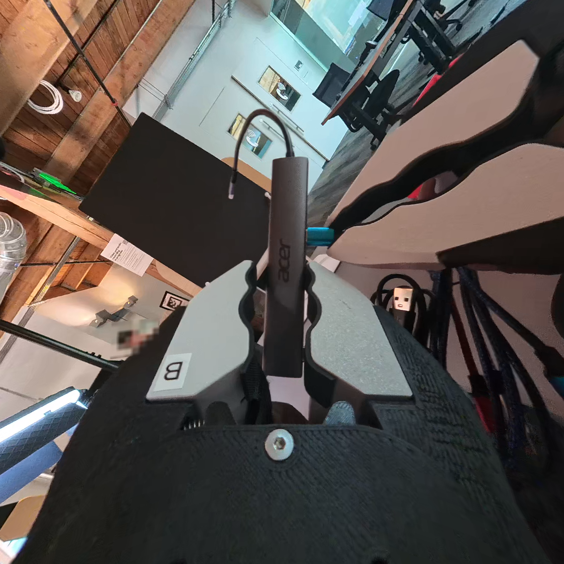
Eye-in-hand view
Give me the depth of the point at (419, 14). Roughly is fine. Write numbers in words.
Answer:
Eight feet
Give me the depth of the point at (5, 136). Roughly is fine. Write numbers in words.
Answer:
Eight feet
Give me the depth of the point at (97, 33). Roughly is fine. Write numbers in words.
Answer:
Nine feet
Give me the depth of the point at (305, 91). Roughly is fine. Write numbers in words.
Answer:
Sixteen feet
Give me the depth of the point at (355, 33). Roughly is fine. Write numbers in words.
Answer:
Fourteen feet
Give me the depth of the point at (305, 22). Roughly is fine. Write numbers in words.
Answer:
Fourteen feet
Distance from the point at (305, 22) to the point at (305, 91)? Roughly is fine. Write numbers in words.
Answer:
Three feet
